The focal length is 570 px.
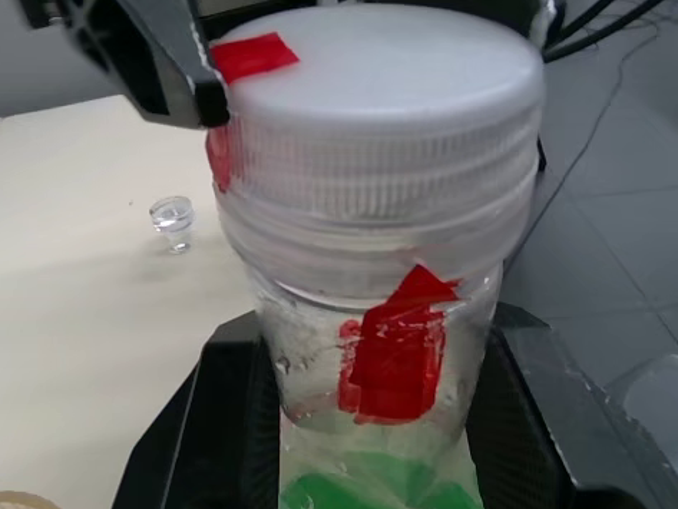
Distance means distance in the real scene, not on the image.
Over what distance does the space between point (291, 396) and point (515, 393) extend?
2.8 centimetres

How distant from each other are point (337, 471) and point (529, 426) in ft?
0.109

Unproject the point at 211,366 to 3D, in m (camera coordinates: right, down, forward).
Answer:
(-0.016, 0.014, 0.068)

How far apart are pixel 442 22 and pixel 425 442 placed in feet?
0.177

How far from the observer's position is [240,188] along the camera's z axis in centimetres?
6.2

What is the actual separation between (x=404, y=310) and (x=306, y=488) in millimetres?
39

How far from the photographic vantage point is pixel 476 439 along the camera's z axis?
76 mm

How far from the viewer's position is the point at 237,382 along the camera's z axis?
6.5 centimetres

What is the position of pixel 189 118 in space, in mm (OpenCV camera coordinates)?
(-16, -15, 60)

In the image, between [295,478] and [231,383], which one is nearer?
[231,383]

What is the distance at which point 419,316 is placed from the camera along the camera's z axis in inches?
2.55

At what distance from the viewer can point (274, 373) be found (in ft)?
0.240

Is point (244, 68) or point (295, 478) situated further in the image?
point (295, 478)

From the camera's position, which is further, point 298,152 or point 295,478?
point 295,478

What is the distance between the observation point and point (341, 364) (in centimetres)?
7.0

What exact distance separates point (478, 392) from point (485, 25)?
0.045 metres

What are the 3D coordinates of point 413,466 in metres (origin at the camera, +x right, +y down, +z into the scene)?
(0.011, 0.032, 0.084)

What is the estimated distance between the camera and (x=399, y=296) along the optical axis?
6.4cm

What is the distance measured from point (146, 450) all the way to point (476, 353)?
0.040 m

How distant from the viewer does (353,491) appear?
0.281 ft

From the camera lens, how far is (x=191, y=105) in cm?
5.8
